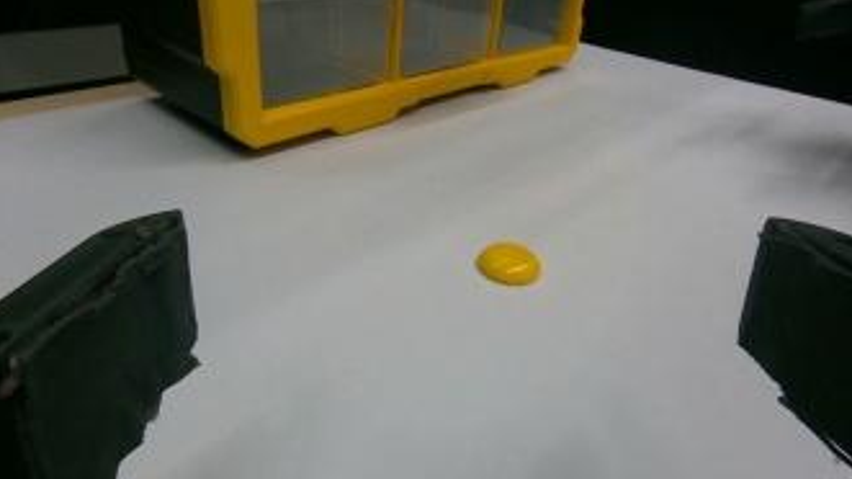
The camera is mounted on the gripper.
**Question:** 0.5 in of clearance, enough for the yellow disc?
**Answer:** no

